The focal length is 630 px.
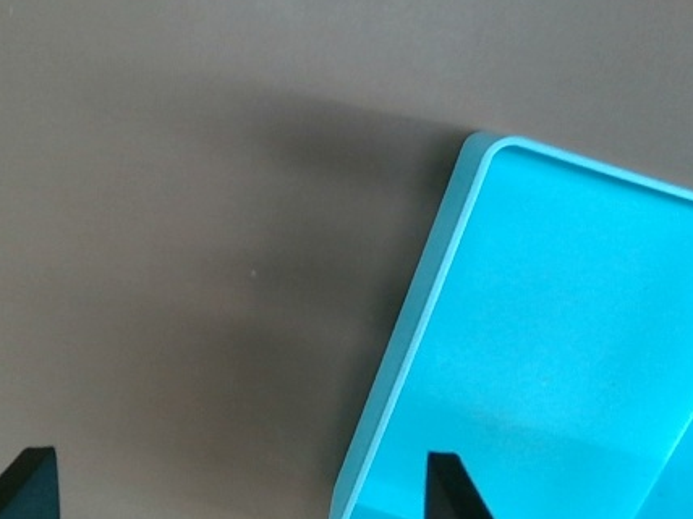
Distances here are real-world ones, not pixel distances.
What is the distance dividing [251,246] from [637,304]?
26.2cm

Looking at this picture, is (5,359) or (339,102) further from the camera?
(5,359)

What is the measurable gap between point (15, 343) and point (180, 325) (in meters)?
0.134

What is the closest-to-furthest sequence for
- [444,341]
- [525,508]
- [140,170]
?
[140,170] < [444,341] < [525,508]

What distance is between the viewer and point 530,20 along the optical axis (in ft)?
1.251

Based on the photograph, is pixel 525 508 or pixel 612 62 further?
pixel 525 508

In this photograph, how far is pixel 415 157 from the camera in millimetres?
410

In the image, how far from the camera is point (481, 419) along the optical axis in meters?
0.469

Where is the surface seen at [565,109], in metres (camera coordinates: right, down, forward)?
(0.135, -0.094, 0.398)

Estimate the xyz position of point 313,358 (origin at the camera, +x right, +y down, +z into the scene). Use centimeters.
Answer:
(-2.5, 7.2, 45.9)

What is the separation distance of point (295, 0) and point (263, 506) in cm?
38.2

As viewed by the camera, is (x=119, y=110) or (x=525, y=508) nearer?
(x=119, y=110)

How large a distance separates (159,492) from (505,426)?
0.278m

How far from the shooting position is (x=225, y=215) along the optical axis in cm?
42.5

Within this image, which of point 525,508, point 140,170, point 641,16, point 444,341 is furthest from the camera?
point 525,508

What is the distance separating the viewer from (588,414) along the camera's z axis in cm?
46.6

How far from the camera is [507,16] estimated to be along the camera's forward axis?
1.250 ft

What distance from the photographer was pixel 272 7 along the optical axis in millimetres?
380

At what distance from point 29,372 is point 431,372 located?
307 millimetres

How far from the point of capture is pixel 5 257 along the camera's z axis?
1.438ft

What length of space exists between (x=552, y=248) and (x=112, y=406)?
344 mm

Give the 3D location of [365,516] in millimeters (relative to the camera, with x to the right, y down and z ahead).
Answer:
(13, 197, 489)

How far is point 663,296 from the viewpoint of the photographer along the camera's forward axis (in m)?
0.434
